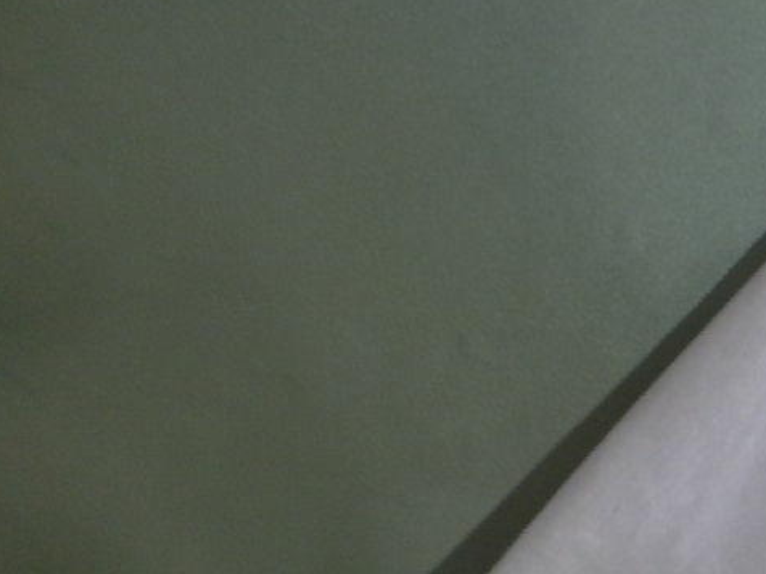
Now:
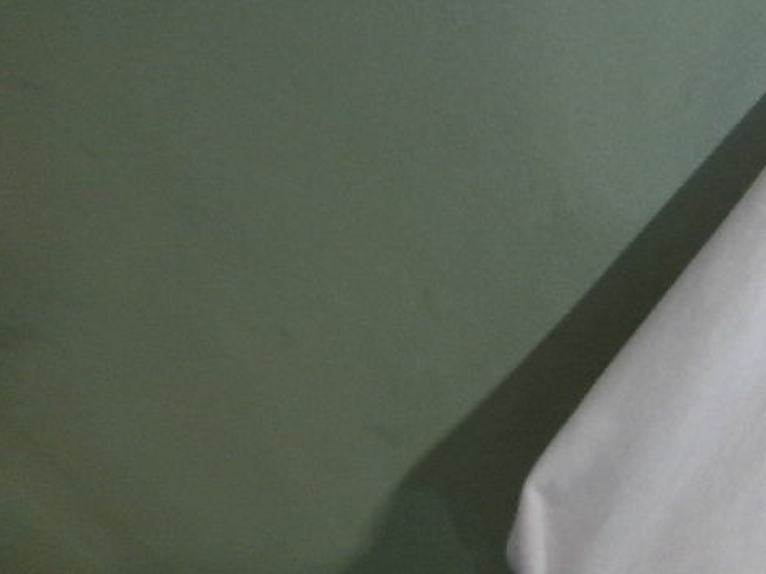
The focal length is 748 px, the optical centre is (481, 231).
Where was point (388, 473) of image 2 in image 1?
[408, 551]
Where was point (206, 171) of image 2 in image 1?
[207, 187]
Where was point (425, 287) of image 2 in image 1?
[460, 333]
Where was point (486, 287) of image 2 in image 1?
[532, 335]
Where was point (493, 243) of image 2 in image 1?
[542, 284]
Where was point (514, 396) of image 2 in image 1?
[560, 465]
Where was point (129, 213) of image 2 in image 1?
[114, 233]
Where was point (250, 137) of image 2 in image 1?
[260, 149]
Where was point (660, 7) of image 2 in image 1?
[749, 13]
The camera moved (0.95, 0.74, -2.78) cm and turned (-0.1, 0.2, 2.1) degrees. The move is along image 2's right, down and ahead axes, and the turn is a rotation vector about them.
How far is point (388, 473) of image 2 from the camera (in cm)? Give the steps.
Same point in image 1: (408, 551)
Lens distortion: small
Corrected for the turn = (408, 551) rotated by (0.1, -0.2, -2.1) degrees = (417, 552)
Parallax in y = 552 - 473 = 79 px
Pixels from centre = 552 - 231 = 321 px
Depth = (focal length × move down - pixels from centre × move ahead) / parallax = (748 × 0.74 - 321 × (-2.78)) / 79 = (553.52 - (-892.38)) / 79 = 1445.9 / 79 = 18.3 cm
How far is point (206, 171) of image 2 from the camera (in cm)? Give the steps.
Same point in image 1: (207, 187)
Lens distortion: small
Corrected for the turn = (207, 187) rotated by (0.1, -0.2, -2.1) degrees = (203, 196)
Parallax in y = 196 - 171 = 25 px
Pixels from centre = 196 - 231 = -35 px
Depth = (focal length × move down - pixels from centre × move ahead) / parallax = (748 × 0.74 - (-35) × (-2.78)) / 25 = (553.52 - 97.3) / 25 = 456.22 / 25 = 18.2 cm
